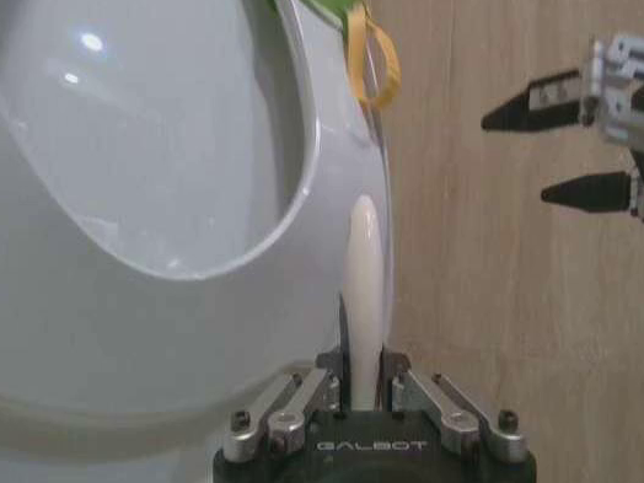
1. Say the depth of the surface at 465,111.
64.1 cm
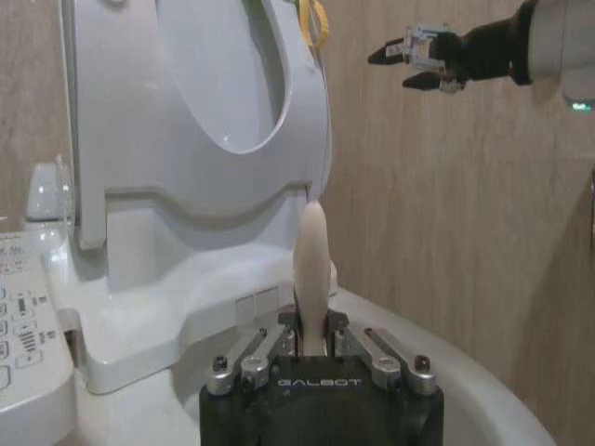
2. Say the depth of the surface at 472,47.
36.5 cm
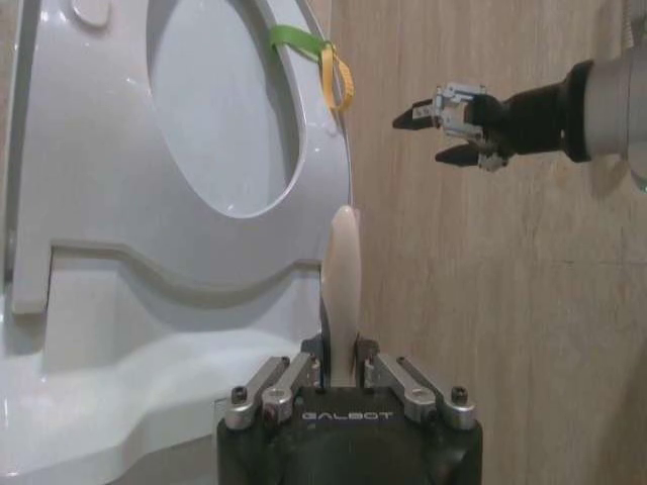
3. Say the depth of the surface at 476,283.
64.2 cm
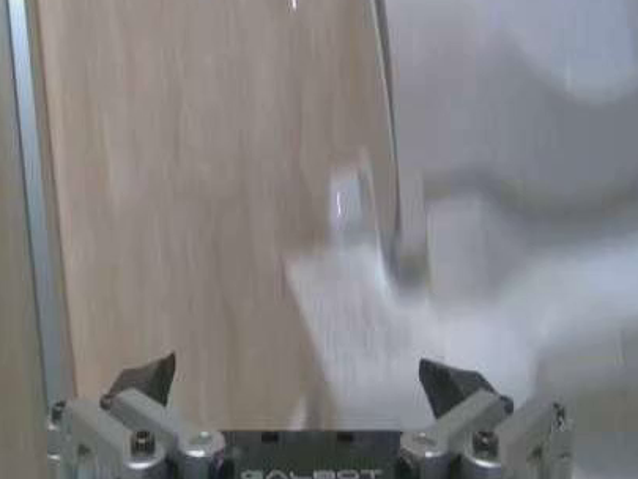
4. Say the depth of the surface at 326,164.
78.1 cm
